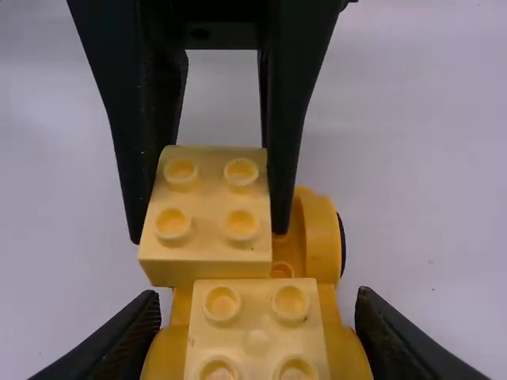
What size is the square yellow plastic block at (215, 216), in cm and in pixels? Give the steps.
Real span: about 3.2 cm
Endpoints: (146, 216), (269, 216)
Span in pixels = 269 - 146 = 123 px
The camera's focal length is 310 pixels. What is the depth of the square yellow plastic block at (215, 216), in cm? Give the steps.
Distance = focal length * real span / span in pixels = 310 * 3.2 / 123 = 8.1 cm
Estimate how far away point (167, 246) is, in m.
0.074
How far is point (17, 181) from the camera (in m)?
0.151
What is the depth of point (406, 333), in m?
0.065
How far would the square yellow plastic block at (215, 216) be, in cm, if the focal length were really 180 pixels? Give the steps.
Distance = focal length * real span / span in pixels = 180 * 3.2 / 123 = 4.7 cm
